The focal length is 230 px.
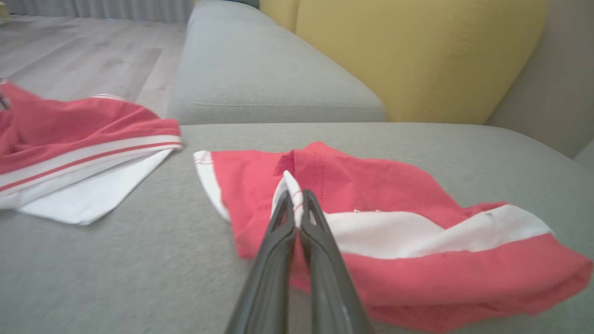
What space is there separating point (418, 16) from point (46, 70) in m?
1.940

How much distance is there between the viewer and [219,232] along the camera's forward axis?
184 mm

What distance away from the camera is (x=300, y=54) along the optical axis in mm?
758

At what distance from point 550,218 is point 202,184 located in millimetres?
404

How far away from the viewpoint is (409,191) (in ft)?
0.658

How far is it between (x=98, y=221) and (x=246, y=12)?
6.103 ft

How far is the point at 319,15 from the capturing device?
105.2 centimetres

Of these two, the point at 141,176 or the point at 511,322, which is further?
the point at 141,176

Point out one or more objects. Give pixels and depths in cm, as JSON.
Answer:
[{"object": "shorts", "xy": [417, 241], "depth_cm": 14.2}]

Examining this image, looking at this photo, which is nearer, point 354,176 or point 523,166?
point 354,176

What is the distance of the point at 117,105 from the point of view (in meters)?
0.242

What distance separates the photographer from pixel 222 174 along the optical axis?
22.4cm

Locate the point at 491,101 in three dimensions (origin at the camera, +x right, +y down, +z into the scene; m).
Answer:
(0.552, -0.214, 0.623)

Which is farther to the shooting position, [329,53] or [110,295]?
[329,53]

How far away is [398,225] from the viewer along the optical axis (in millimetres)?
144

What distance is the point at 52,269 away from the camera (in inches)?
5.73

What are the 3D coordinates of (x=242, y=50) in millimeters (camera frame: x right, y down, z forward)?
(-164, -386, 685)

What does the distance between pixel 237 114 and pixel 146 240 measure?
36.1cm
